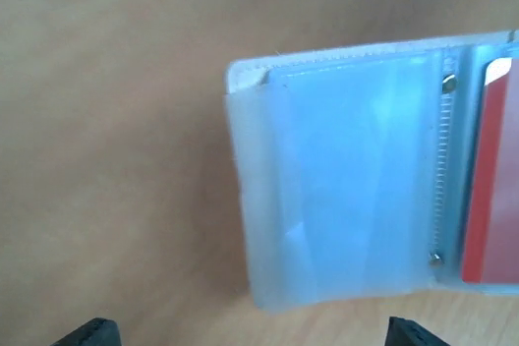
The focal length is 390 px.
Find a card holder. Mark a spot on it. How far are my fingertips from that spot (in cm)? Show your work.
Where the fingertips would meet: pixel (253, 341), depth ≈ 9.5 cm
Card holder: pixel (355, 139), depth ≈ 13.8 cm
Ahead = object depth - fingertip depth = 13.8 - 9.5 = 4.3 cm
Right of the fingertips ≈ 3.7 cm
Down from the fingertips ≈ -5.8 cm
Distance = √(ahead² + right² + down²) = √(4.3² + 3.7² + (-5.8)²) = 8.1 cm
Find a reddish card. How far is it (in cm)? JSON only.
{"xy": [516, 230], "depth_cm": 14.4}
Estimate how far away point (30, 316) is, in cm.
17.8
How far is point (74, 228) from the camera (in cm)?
19.8
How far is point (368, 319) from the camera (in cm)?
19.8
